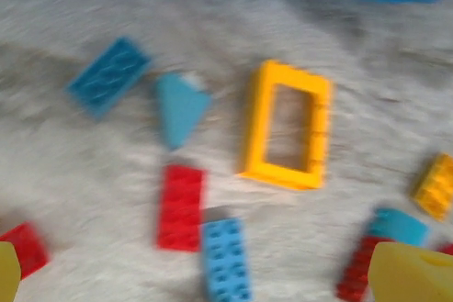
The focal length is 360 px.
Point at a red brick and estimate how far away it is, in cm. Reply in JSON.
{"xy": [180, 207], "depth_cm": 27.2}
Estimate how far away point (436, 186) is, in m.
0.343
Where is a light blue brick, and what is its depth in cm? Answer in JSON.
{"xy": [224, 261], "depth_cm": 27.2}
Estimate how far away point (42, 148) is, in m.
0.272
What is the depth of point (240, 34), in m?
0.338
